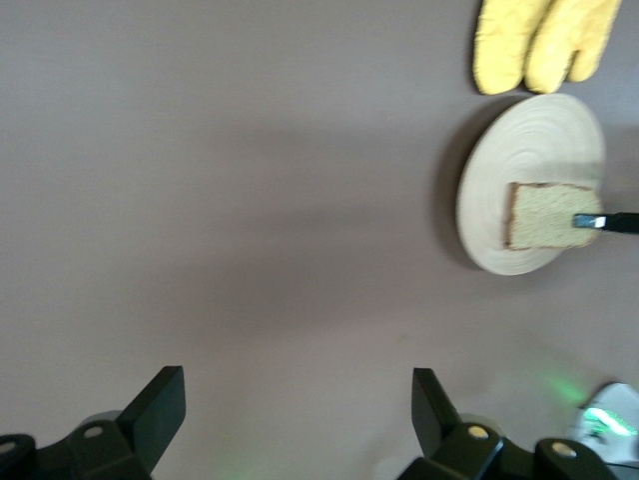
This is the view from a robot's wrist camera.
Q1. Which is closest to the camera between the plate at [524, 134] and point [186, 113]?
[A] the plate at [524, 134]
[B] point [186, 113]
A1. B

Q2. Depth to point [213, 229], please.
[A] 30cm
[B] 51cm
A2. B

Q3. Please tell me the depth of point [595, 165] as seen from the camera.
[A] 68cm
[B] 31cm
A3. A

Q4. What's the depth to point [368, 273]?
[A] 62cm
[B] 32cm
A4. A

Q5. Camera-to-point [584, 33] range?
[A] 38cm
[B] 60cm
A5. B

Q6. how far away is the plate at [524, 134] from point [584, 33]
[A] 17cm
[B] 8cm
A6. A

